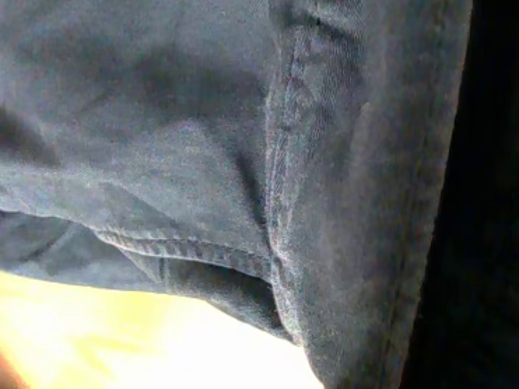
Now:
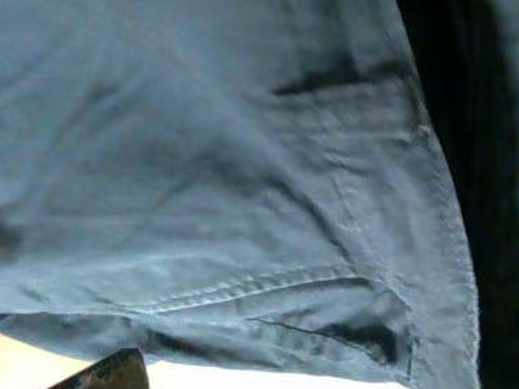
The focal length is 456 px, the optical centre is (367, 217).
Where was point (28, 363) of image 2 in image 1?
[82, 305]
